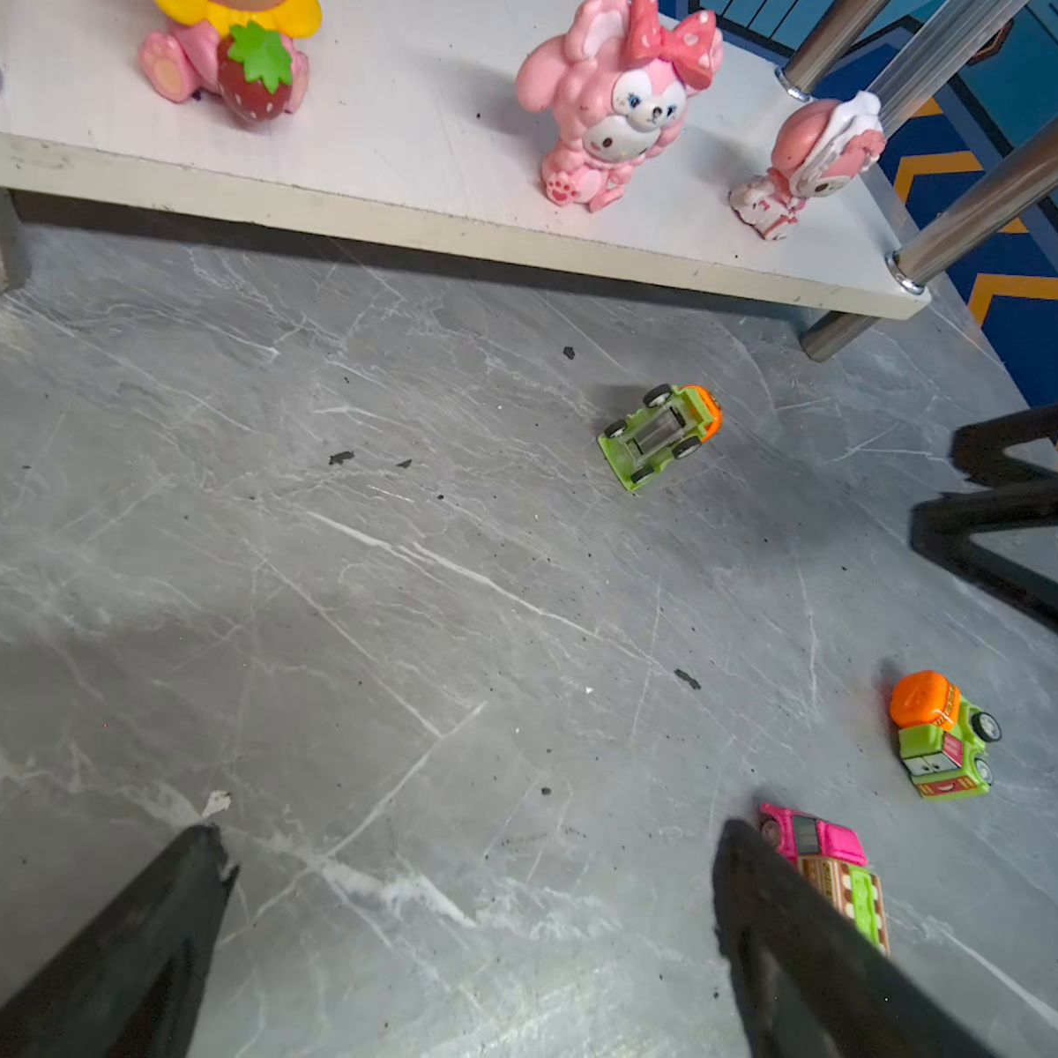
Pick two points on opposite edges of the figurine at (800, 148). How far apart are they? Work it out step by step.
Real span ≈ 3.8 cm
Edges: (782, 126), (836, 191)
Span in the image = √((836 - 782)² + (191 - 126)²) = 85 px
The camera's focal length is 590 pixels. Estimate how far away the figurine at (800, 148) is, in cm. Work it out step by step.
Depth = focal length × real span / span in the image = 590 × 3.8 / 85 = 26.4 cm
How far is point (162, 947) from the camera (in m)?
0.075
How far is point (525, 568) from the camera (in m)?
0.245
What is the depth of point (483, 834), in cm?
19.7
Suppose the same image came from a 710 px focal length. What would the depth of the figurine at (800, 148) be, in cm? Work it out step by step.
Depth = focal length × real span / span in the image = 710 × 3.8 / 85 = 31.7 cm
